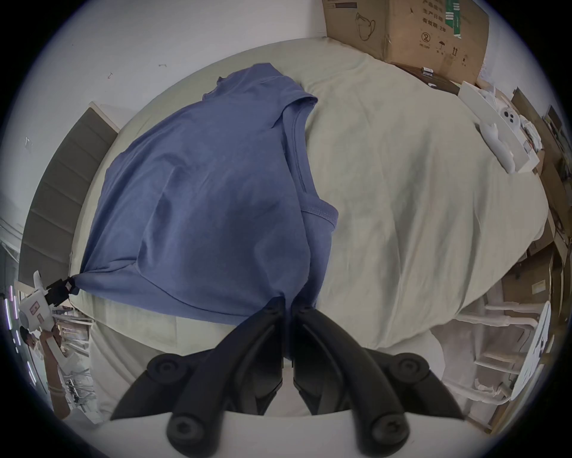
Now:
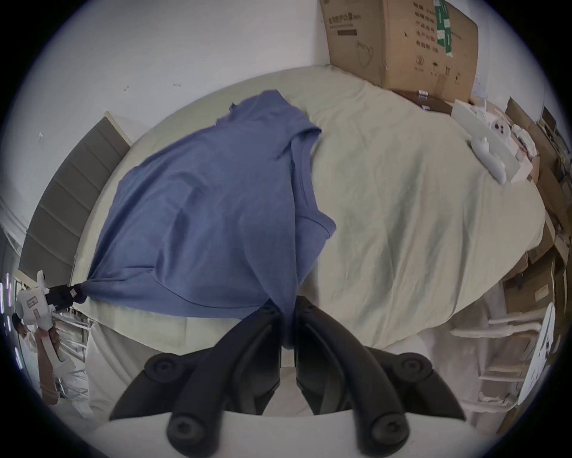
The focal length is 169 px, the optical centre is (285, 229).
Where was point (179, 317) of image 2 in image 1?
[168, 313]
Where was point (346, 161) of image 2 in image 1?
[347, 136]
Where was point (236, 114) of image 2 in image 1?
[224, 87]
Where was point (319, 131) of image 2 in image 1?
[315, 100]
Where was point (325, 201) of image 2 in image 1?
[323, 181]
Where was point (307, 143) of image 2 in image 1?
[301, 114]
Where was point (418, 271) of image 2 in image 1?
[426, 263]
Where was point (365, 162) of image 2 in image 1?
[368, 137]
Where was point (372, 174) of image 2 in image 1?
[376, 151]
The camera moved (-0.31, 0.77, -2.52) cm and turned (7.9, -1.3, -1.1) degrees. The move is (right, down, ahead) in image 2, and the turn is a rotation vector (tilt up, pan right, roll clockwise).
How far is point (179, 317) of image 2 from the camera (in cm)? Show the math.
Same point in image 1: (168, 313)
Lens distortion: too large to triangulate
Depth: about 16.6 cm
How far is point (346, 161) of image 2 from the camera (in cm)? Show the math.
Same point in image 1: (347, 136)
Lens distortion: too large to triangulate
Depth: about 22.7 cm
